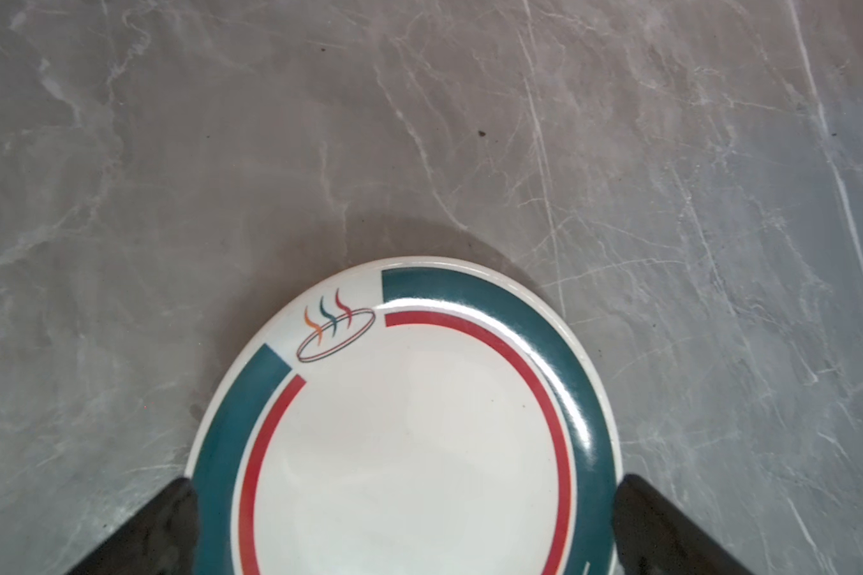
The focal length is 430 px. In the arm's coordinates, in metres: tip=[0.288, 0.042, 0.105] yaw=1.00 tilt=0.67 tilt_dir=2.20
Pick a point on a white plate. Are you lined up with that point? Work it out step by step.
White plate: at (407, 479)
Spot straight below the gripper: (353, 419)
Offset right in the image ≈ 0.023 m
Offset up in the image ≈ -0.025 m
Image right, in the arm's axes = (cos(yaw), sin(yaw)) = (cos(1.00), sin(1.00)) = (0.540, 0.841)
Image up, in the arm's axes = (-sin(yaw), cos(yaw)) = (-0.841, 0.540)
Move = offset right × image right + offset up × image up = 0.023 × (0.540, 0.841) + (-0.025) × (-0.841, 0.540) = (0.033, 0.006) m
New position = tip + move = (0.288, 0.042) + (0.033, 0.006) = (0.321, 0.048) m
Distance to move = √(0.033² + 0.006²) = 0.034 m
Lined up (within 0.02 m)? 0.034 ≥ 0.02, so no
